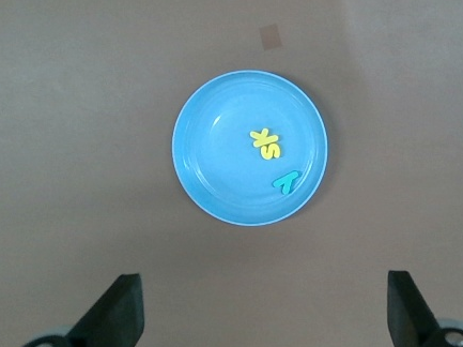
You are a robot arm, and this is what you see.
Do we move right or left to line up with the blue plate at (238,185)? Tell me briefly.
From what I can see, left.
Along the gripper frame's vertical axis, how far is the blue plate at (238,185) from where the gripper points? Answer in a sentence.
Move the gripper 5.3 centimetres down.
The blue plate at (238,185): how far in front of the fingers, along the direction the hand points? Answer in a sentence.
I'd say 38.0 centimetres.
